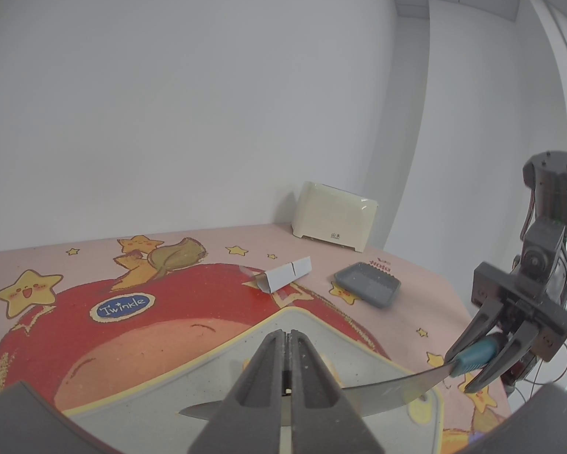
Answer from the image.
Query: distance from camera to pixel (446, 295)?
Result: Around 38.6 centimeters
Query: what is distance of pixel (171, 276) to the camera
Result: Around 22.1 centimeters
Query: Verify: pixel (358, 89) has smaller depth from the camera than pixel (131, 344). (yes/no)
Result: No
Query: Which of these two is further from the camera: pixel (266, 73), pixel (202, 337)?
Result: Pixel (266, 73)
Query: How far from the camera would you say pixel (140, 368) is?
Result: Around 9.9 centimeters
